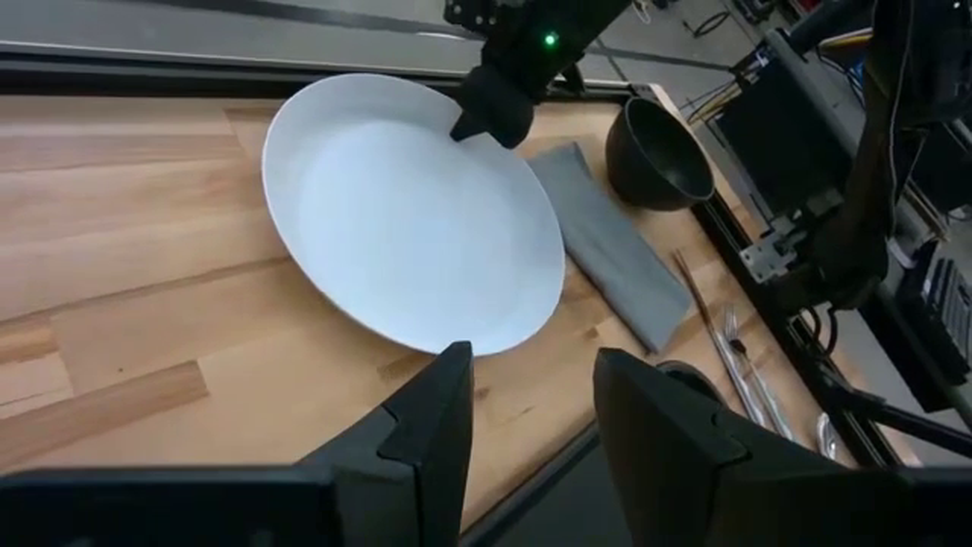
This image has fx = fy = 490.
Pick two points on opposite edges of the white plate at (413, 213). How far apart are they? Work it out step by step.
True size: about 25.6 cm
Opposite edges: (283, 108), (540, 326)
Size in pixels = sqrt((540 - 283)^2 + (326 - 108)^2) = 337 px
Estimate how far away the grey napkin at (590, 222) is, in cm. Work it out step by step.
True size: about 24.0 cm
Opposite edges: (539, 155), (672, 331)
Size in pixels = sqrt((672 - 539)^2 + (331 - 155)^2) = 221 px
Distance from the camera = focal length * true size / size in pixels = 490 * 24.0 / 221 = 53.2 cm
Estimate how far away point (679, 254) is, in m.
0.631
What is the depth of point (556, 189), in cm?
53.4
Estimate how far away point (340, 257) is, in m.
0.356
